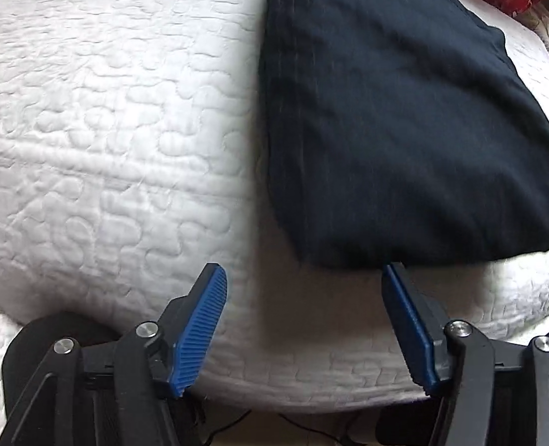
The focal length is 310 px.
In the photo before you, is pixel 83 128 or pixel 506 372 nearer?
pixel 506 372

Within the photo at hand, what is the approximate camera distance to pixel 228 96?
19.7cm

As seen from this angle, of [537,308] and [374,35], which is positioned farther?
[537,308]

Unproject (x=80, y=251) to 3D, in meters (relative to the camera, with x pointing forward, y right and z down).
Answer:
(0.173, -0.128, 0.022)

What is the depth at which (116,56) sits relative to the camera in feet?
0.608

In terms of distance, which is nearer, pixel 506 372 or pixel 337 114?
pixel 506 372

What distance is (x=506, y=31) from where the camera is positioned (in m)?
0.331

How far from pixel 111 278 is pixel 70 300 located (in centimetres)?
5.0

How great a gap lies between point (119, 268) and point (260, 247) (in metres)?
0.092

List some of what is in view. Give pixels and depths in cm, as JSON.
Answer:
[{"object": "dark navy pinstriped garment", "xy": [394, 101], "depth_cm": 14.3}, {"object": "white quilted bed", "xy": [84, 101], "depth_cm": 17.3}]

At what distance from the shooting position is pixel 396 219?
12.9cm

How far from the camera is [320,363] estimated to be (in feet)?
0.672

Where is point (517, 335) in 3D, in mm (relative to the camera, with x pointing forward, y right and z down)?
(226, 242, 126)

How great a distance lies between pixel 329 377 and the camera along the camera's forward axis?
0.209 meters

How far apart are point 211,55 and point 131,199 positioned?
12.0 centimetres

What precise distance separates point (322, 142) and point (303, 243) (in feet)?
0.153

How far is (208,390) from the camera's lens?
0.221 metres

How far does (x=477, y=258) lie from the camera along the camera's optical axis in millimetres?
143
